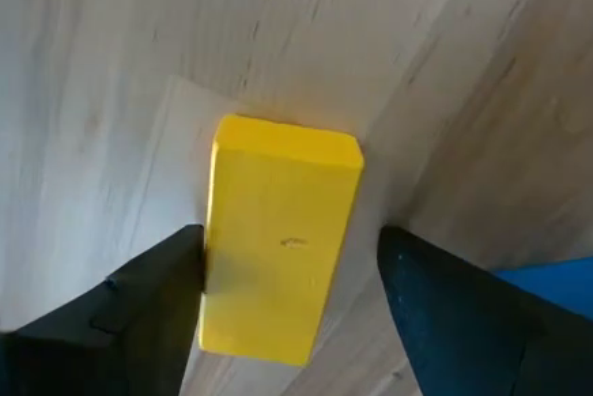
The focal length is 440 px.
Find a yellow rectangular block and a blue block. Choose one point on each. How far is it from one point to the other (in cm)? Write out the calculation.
Yellow rectangular block: pixel (279, 256), depth ~ 9.0 cm
Blue block: pixel (566, 290), depth ~ 9.3 cm
Offset across the image ~ 6.2 cm
Depth offset = 9.3 - 9.0 = 0.3 cm
Straight-line distance = sqrt(offset across the image**2 + depth offset**2) = sqrt(6.2**2 + 0.3**2) = 6.2 cm
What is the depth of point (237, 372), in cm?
13.6
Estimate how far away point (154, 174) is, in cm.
10.1
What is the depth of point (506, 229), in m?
0.098
